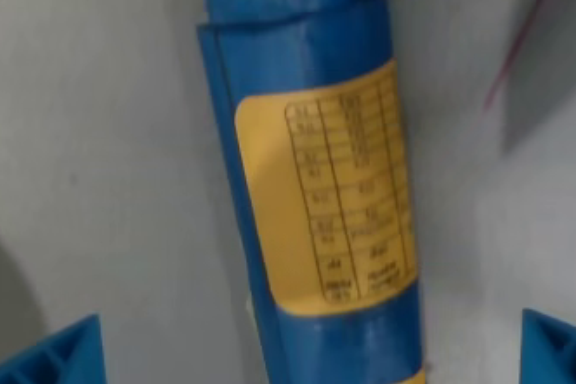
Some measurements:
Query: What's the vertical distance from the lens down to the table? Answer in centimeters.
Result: 23.6cm.
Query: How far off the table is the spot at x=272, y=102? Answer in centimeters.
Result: 2.8cm.
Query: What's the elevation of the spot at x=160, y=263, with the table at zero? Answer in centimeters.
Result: 0.0cm.
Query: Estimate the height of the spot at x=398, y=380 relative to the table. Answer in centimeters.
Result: 2.7cm.
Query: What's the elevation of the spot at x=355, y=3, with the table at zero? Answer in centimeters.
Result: 2.8cm.
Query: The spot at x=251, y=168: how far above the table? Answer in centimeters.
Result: 2.5cm.
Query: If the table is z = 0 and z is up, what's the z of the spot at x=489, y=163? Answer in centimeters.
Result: 0.0cm.
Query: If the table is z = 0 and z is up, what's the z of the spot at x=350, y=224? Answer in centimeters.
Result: 3.0cm.
